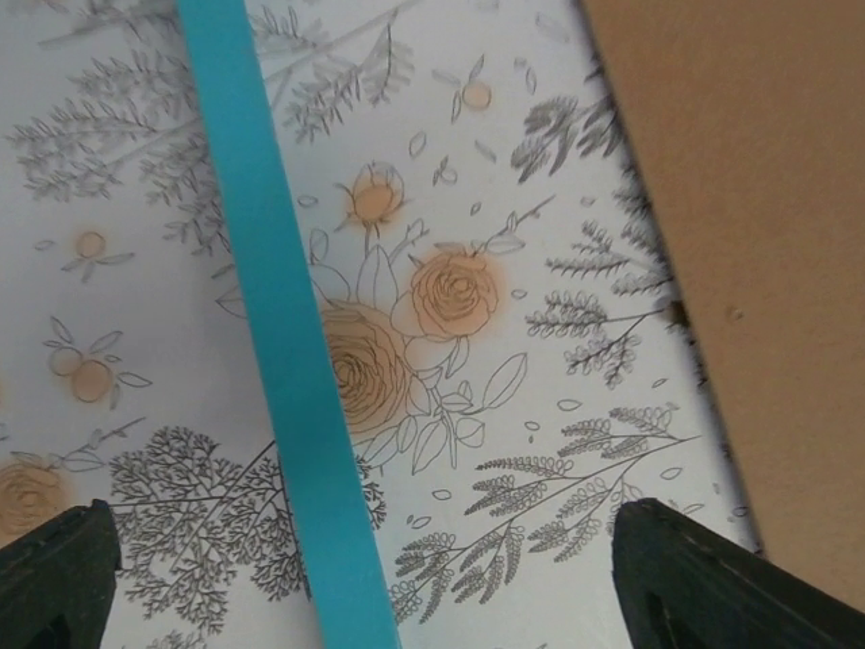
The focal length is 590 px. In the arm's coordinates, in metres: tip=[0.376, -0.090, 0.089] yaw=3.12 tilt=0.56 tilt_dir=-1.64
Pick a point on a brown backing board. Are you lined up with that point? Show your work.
Brown backing board: pixel (768, 87)
Going straight down, the gripper lands at: (357, 480)
Gap right in the image ≈ 0.134 m
Gap up in the image ≈ 0.119 m
Image right, in the arm's axes = (cos(yaw), sin(yaw)) = (cos(3.12), sin(3.12)) = (-1.000, 0.022)
Image up, in the arm's axes = (-sin(yaw), cos(yaw)) = (-0.022, -1.000)
Move = gap right × image right + gap up × image up = 0.134 × (-1.000, 0.022) + 0.119 × (-0.022, -1.000) = (-0.137, -0.116) m
Target = tip + move = (0.376, -0.090) + (-0.137, -0.116) = (0.239, -0.206) m
Length of the move = √((-0.137)² + (-0.116)²) = 0.180 m
Lined up (within 0.02 m)? 0.180 ≥ 0.02, so no
